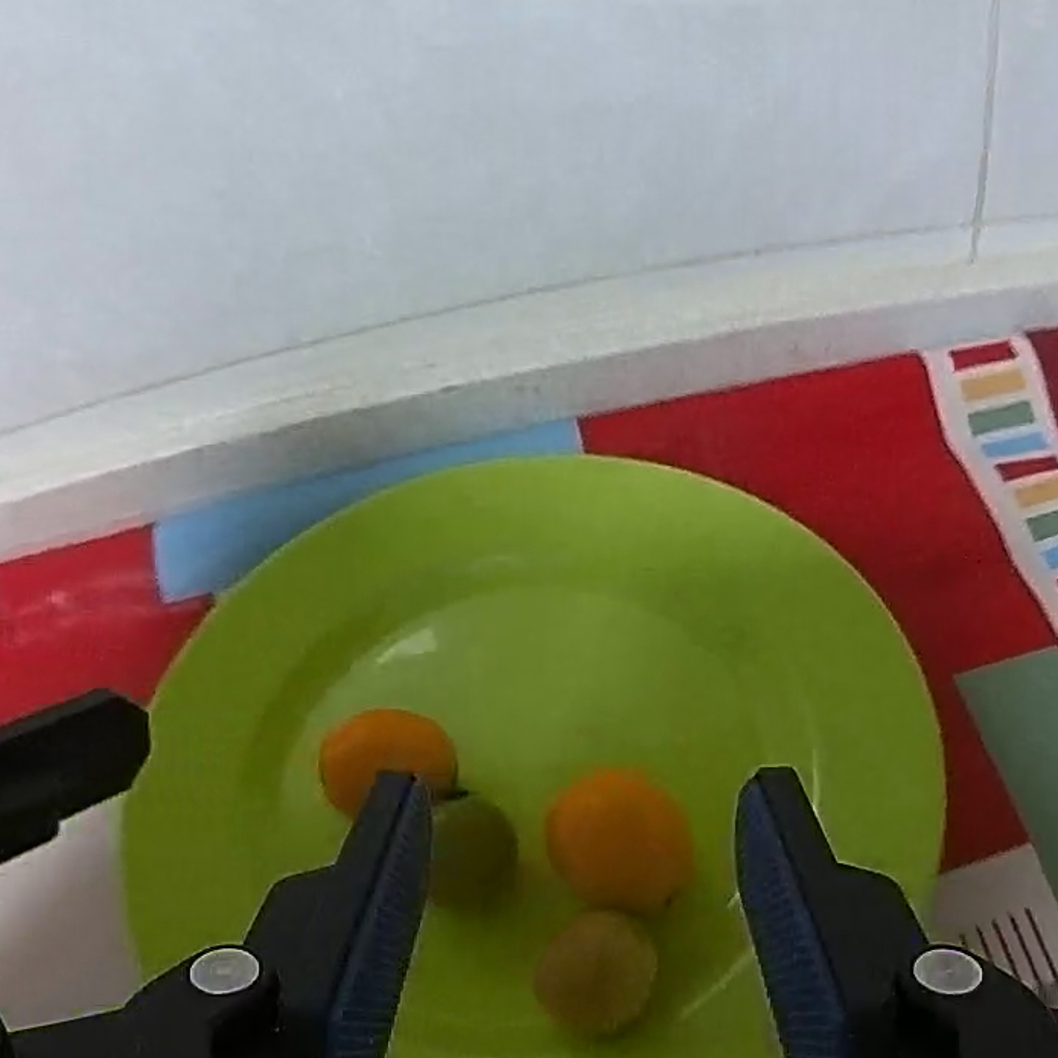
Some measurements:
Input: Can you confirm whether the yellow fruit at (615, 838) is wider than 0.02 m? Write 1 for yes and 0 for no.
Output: 1
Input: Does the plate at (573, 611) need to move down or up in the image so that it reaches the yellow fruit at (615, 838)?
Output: down
